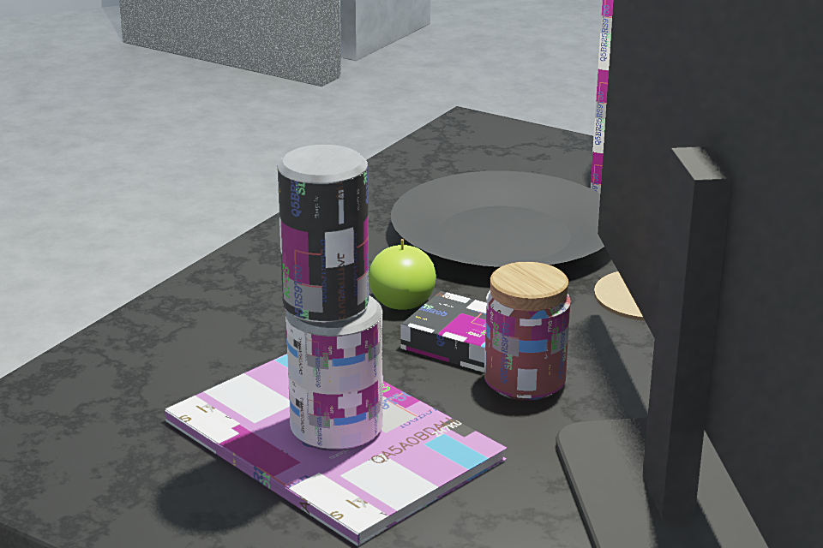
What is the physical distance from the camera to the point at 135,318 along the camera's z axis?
4.562 feet

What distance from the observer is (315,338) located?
1.129m

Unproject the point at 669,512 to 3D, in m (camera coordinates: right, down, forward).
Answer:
(0.188, 0.175, 1.100)

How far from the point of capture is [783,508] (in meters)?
0.924

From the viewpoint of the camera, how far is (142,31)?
423.2 centimetres

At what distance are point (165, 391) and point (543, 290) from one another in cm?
33.2

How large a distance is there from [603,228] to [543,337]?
158 millimetres

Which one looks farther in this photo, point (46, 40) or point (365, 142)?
point (46, 40)

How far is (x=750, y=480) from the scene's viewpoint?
0.982 meters

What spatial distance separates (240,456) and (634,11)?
0.471m

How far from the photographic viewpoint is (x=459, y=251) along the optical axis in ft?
4.957

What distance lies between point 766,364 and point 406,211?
67.2cm

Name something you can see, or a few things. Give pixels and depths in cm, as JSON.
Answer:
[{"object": "jar", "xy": [526, 330], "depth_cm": 122.9}, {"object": "book", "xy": [339, 480], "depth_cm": 114.1}]

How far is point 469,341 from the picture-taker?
4.274 ft

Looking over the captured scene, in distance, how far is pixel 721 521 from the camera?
110.0 cm

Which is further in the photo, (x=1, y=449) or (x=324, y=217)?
(x=1, y=449)

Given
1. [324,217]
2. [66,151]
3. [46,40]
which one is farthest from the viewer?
[46,40]

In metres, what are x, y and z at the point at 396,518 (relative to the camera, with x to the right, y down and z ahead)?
(-0.011, 0.181, 1.113)
